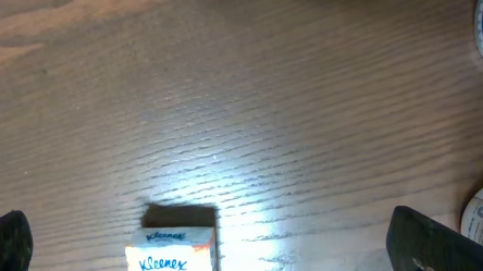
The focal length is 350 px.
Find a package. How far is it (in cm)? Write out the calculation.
Position in the image: (171, 253)
Opposite edges: (128, 270), (215, 267)
Size in pixels = √((215 − 128)² + (270 − 267)²) = 87 px
Physical size ≈ 5.3 cm
Depth = focal length × physical size / size in pixels = 350 × 5.3 / 87 = 21.3 cm
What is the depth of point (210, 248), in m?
0.211
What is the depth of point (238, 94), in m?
0.213
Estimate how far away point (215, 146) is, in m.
0.221
